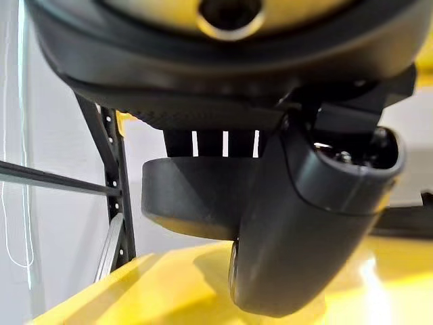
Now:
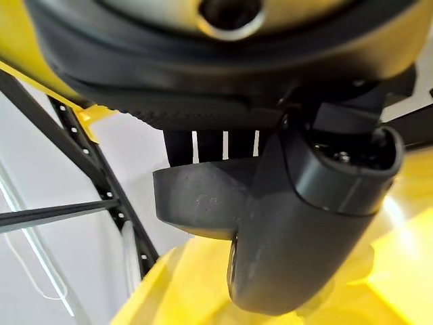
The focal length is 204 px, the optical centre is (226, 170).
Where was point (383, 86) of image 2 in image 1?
on the gripper
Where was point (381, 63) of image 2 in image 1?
on the gripper
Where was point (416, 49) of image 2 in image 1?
on the gripper
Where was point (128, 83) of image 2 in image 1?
on the gripper
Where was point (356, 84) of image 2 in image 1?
on the gripper
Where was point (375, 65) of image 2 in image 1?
on the gripper
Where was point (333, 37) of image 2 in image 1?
on the gripper
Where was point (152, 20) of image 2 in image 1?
on the gripper
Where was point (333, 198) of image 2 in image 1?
on the gripper
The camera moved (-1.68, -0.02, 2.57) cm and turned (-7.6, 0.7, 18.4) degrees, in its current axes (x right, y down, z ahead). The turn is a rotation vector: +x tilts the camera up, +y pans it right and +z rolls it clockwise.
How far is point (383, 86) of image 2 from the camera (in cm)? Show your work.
In image 1: it moves with the camera, so can't triangulate
Depth by eye ≈ 5.4 cm
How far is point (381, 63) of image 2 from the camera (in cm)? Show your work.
In image 1: it moves with the camera, so can't triangulate
Depth by eye ≈ 5.0 cm
